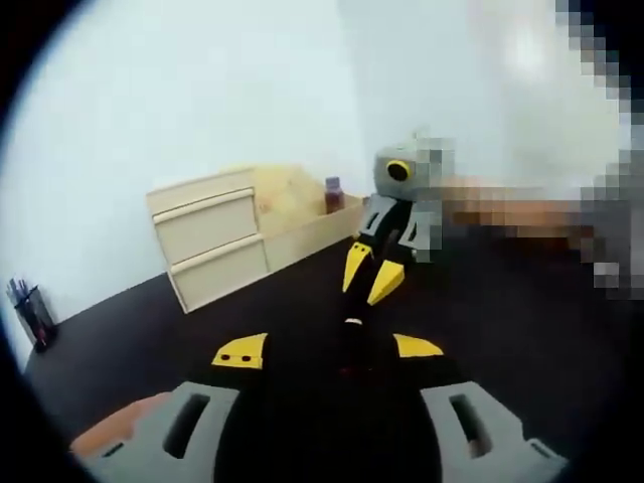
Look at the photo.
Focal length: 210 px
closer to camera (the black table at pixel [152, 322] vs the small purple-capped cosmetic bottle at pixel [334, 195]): The black table
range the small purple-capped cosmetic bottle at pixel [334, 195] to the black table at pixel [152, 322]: 14.1 inches
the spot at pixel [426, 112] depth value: 21.7 inches
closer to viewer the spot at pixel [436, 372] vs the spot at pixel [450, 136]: The spot at pixel [436, 372]
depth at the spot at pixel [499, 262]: 8.6 inches
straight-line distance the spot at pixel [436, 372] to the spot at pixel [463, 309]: 5.1 inches
